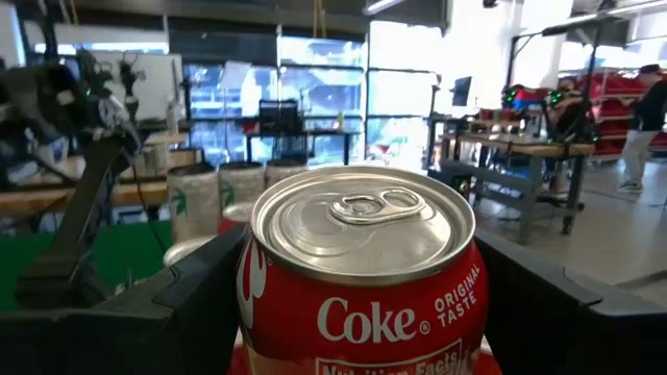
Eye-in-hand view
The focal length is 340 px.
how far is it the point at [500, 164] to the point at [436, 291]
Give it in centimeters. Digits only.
366.3
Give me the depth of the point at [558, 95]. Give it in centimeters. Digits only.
317.4
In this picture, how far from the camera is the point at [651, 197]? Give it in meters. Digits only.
3.819
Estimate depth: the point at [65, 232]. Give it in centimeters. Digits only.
50.2
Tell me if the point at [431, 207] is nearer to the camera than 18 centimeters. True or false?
True.
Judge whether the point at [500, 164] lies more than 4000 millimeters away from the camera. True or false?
False.
